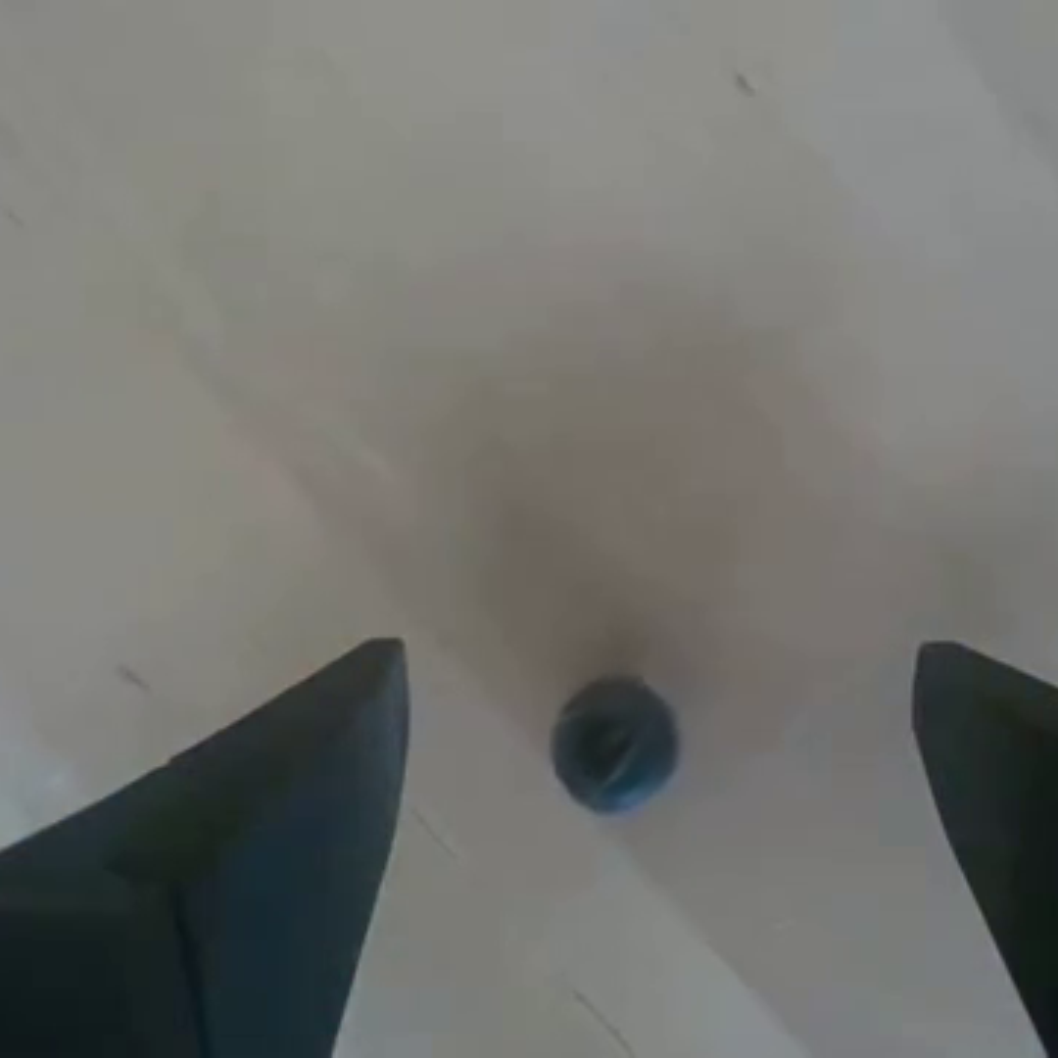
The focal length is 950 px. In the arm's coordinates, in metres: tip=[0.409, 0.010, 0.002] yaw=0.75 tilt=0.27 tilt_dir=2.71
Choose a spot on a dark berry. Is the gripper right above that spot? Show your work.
Dark berry: pixel (618, 745)
Where the gripper would land: (687, 678)
Offset right in the picture ≈ -0.008 m
Offset up in the picture ≈ -0.007 m
Picture right, in the arm's axes = (cos(yaw), sin(yaw)) = (cos(0.75), sin(0.75)) = (0.732, 0.682)
Picture up, in the arm's axes = (-sin(yaw), cos(yaw)) = (-0.682, 0.732)
Move = offset right · picture right + offset up · picture up = -0.008 · (0.732, 0.682) + (-0.007) · (-0.682, 0.732) = (-0.001, -0.011) m
Target = tip + move = (0.409, 0.010) + (-0.001, -0.011) = (0.408, -0.001) m
Length of the move = √((-0.001)² + (-0.011)²) = 0.011 m
Lined up (within 0.02 m)? 0.011 < 0.02, so yes
